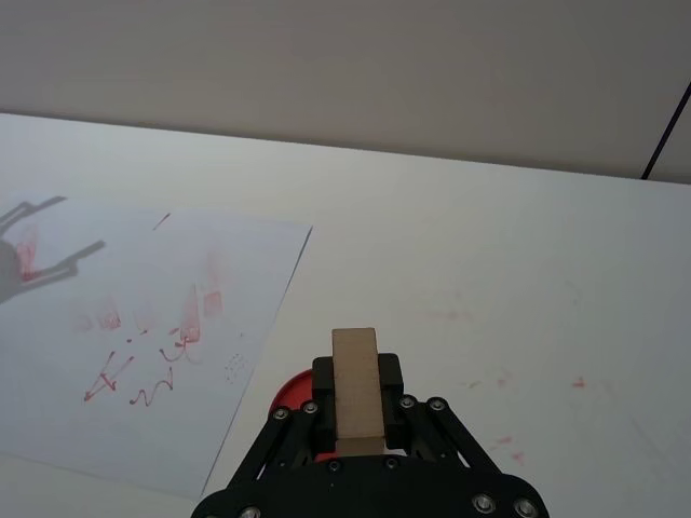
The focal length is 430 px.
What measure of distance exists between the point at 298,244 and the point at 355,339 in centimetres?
17.5

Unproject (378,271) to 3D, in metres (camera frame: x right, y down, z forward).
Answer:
(0.022, 0.009, 0.310)

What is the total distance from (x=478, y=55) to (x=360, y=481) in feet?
1.129

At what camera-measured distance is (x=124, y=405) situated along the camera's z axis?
0.245 meters

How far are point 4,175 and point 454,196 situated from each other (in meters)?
0.414

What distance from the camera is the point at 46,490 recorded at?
21.6 cm

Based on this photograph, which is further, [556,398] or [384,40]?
[384,40]

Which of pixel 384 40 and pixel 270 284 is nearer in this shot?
pixel 270 284

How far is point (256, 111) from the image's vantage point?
16.62 inches

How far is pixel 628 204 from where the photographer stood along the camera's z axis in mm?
349

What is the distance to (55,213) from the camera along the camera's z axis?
0.359 metres

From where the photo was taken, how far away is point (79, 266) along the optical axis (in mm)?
319

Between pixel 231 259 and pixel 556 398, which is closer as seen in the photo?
pixel 556 398

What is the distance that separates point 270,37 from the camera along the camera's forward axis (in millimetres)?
370

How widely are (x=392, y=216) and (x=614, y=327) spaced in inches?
6.90

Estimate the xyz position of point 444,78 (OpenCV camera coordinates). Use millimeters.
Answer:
(83, -155, 363)

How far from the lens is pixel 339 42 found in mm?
361
